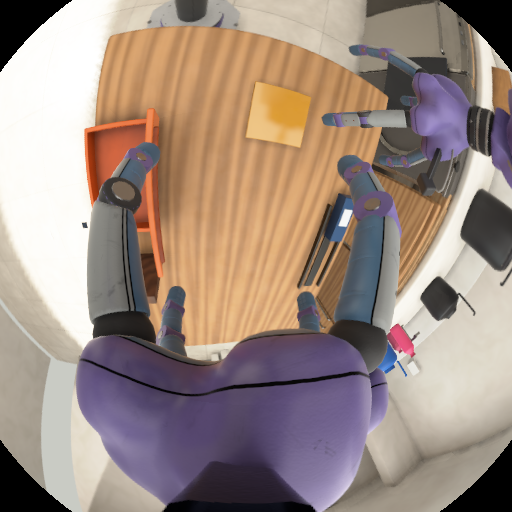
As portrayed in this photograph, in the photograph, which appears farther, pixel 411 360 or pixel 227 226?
pixel 411 360

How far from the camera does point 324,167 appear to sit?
39.4 centimetres

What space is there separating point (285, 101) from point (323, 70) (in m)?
0.13

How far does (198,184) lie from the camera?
0.35 meters

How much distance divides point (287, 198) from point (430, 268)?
0.99m

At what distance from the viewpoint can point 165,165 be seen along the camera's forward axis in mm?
308

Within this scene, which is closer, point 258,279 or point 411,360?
point 258,279

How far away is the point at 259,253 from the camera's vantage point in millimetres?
501

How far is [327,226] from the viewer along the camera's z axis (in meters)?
0.50

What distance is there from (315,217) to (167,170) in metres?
0.37

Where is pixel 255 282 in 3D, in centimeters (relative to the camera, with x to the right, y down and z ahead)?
(-0.2, 7.9, 56.5)

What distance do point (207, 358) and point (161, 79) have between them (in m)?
3.03

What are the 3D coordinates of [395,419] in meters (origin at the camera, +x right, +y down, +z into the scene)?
(1.878, 2.202, 1.360)

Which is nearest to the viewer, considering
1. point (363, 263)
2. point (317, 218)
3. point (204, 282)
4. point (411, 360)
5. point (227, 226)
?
point (363, 263)

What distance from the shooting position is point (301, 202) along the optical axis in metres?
0.44

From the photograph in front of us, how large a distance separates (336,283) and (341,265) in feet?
0.49

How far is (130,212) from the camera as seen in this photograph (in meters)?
0.07

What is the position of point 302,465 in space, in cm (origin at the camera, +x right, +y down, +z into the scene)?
(0.7, 3.2, 1.6)

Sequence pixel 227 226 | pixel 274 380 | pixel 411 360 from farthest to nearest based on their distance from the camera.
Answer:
pixel 411 360
pixel 227 226
pixel 274 380

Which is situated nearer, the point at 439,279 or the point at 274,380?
the point at 274,380

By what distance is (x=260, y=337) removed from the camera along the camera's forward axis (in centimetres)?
3.6

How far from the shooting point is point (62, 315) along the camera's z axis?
4.358 feet

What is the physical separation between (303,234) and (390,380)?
2.80 metres
